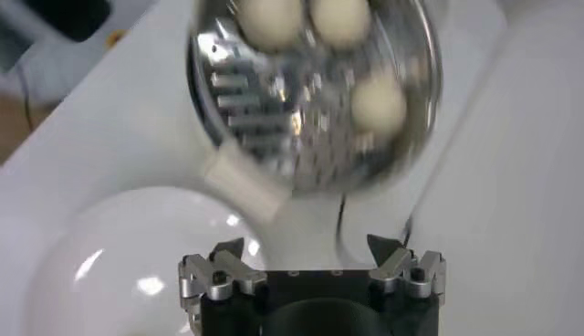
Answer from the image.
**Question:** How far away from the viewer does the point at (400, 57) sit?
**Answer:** 0.408m or so.

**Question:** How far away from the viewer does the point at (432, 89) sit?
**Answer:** 0.376m or so.

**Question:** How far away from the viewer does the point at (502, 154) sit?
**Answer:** 0.726m or so.

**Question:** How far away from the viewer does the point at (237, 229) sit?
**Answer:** 0.470m or so.

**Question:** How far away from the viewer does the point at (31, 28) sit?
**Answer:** 0.790m or so.

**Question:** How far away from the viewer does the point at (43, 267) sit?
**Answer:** 0.382m or so.

